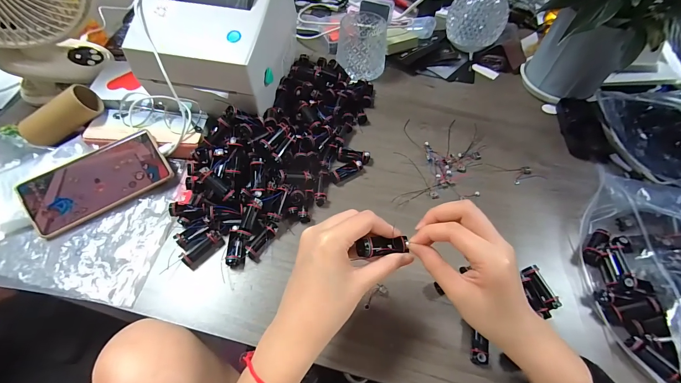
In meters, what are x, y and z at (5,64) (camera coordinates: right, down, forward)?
(-0.499, -0.189, 0.460)

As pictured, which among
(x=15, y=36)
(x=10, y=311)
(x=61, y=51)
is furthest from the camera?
(x=10, y=311)

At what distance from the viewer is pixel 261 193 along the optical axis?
0.380 metres

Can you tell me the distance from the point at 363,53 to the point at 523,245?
381 mm

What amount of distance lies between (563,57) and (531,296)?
14.88 inches

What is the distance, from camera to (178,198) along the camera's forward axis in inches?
15.96

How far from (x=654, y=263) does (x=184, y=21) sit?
0.645 metres

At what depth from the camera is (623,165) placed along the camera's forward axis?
452 millimetres

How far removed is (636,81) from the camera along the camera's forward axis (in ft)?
1.764

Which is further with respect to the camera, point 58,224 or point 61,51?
point 61,51

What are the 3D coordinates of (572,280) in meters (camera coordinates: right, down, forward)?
(0.277, 0.106, 0.369)

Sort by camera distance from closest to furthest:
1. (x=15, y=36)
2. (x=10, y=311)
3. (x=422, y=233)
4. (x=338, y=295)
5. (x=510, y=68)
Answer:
(x=338, y=295) < (x=422, y=233) < (x=15, y=36) < (x=510, y=68) < (x=10, y=311)

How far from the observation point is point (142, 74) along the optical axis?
16.13 inches

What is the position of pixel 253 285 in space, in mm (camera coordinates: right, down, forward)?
(-101, 109, 358)

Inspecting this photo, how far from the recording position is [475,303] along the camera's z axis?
246 mm

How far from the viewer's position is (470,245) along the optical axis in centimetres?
23.6

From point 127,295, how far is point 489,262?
0.373 m

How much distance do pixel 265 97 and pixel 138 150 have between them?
18.2 cm

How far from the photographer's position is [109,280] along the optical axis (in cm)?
35.1

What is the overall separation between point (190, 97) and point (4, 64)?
30.0 cm

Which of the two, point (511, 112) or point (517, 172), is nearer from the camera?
point (517, 172)

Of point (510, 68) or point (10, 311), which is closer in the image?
point (510, 68)

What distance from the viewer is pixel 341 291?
23.3 cm
